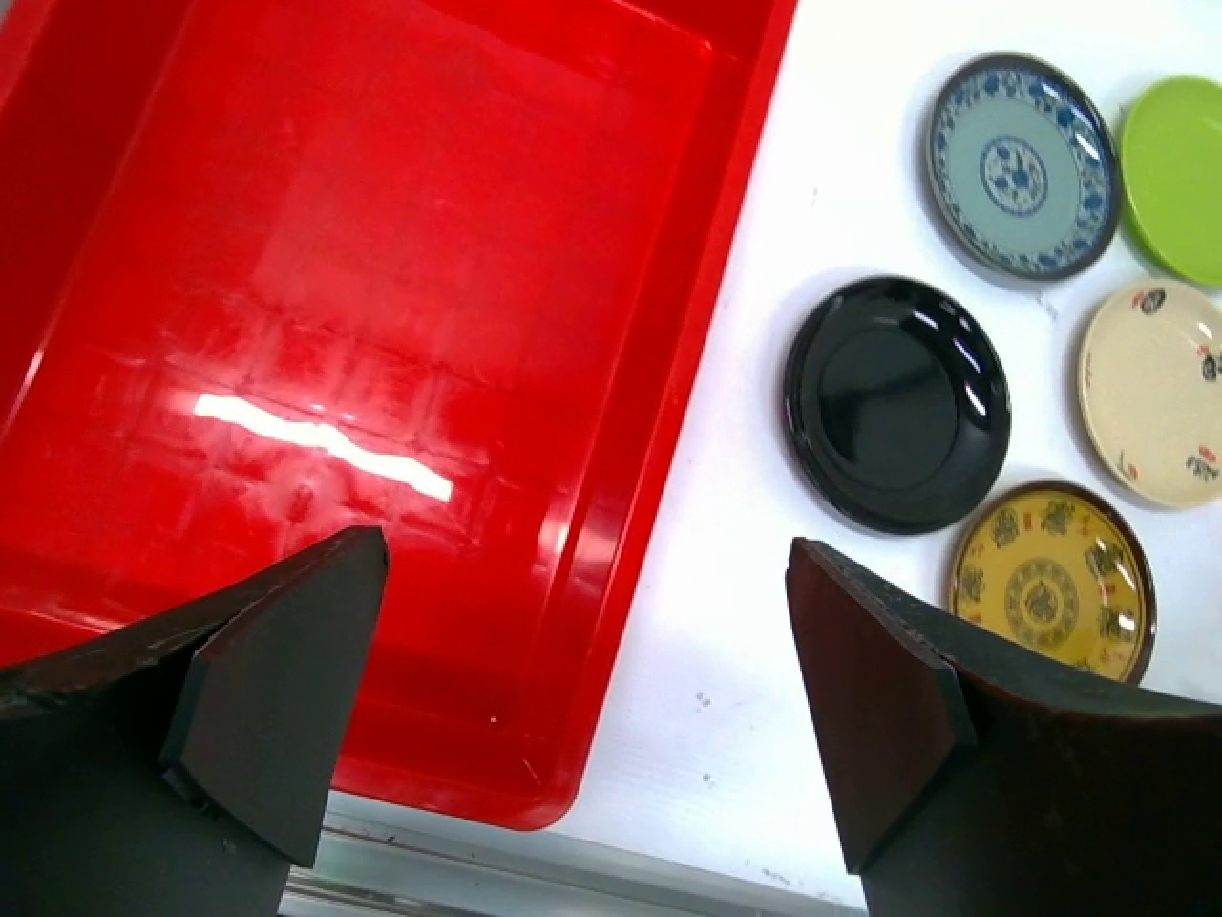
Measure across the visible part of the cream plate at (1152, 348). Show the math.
True span ≈ 14.9 cm
Opposite edges: (1150, 279), (1150, 499)
Span in pixels = 499 − 279 = 220 px
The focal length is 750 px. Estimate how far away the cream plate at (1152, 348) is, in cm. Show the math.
Depth = focal length × true span ÷ span in pixels = 750 × 14.9 ÷ 220 = 50.8 cm
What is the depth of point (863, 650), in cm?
10.3
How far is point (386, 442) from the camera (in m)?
0.360
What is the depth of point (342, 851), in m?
0.342
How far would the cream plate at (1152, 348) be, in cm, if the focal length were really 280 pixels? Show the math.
Depth = focal length × true span ÷ span in pixels = 280 × 14.9 ÷ 220 = 19.0 cm
